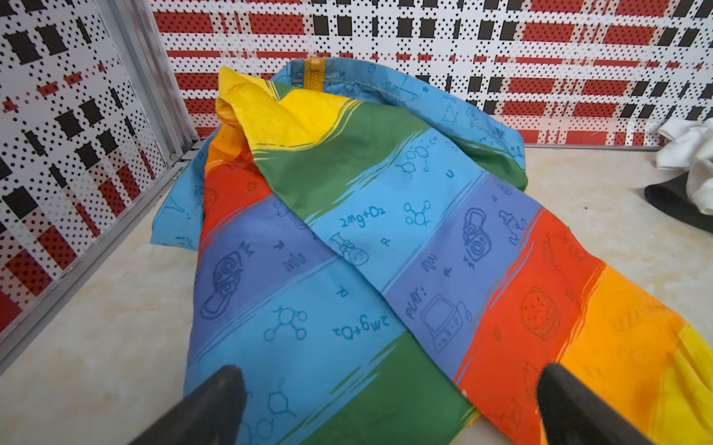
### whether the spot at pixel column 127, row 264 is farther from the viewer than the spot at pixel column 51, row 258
no

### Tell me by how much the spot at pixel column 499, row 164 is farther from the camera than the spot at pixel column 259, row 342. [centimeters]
around 14.7 centimeters

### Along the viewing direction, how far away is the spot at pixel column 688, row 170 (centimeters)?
around 35.5 centimeters

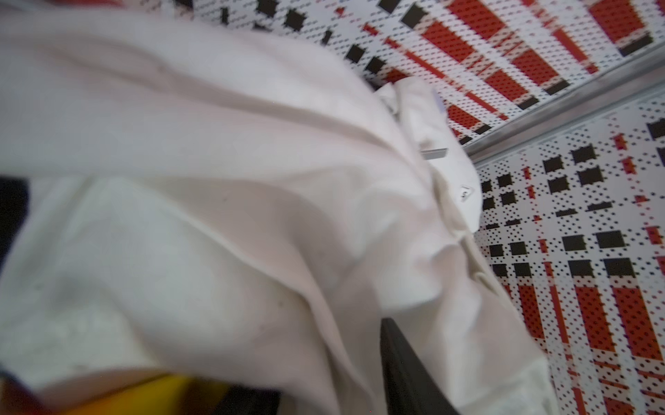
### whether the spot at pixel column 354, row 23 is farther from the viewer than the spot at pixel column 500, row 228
no

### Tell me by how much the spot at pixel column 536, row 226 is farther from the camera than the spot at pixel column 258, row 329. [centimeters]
around 26.7 centimeters

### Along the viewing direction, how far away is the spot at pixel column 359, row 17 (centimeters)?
around 25.0 centimeters

